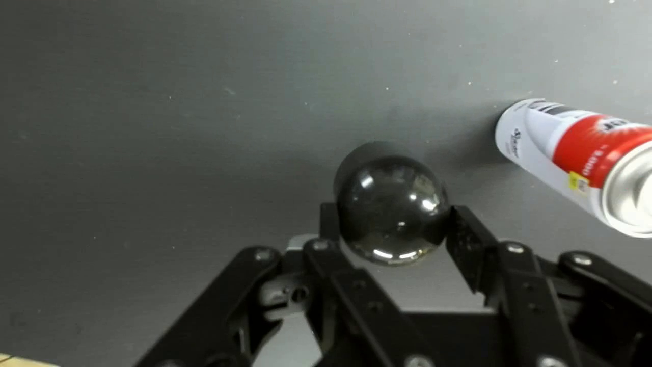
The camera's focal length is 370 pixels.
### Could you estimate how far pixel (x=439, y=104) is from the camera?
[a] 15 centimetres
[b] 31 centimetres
[b] 31 centimetres

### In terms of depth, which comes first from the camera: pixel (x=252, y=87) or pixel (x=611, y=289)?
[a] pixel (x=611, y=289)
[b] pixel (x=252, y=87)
[a] pixel (x=611, y=289)

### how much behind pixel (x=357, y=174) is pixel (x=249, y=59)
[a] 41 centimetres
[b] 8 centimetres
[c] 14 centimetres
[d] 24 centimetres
[c] 14 centimetres

